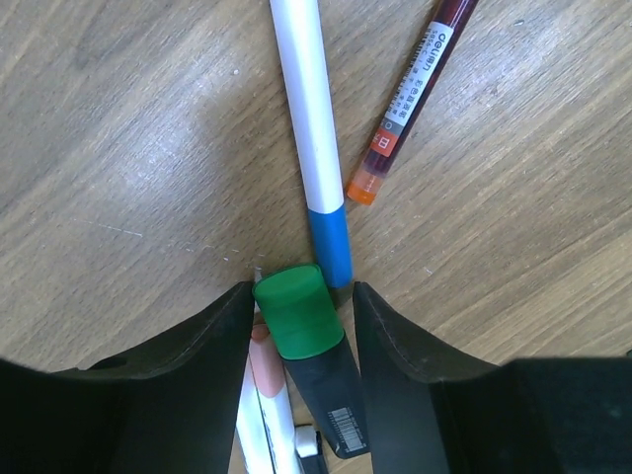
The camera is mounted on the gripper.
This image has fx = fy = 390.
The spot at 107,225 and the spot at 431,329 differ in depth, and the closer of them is the spot at 107,225.
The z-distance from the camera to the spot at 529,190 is 5.7in.
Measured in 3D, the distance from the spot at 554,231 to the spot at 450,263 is 1.7in.
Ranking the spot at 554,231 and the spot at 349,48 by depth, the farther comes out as the spot at 554,231.
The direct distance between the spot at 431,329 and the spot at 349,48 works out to 4.6in.
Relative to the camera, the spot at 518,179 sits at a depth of 5.6in.
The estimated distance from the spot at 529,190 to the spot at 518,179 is 0.3in.
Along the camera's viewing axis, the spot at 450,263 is 6.1in out.
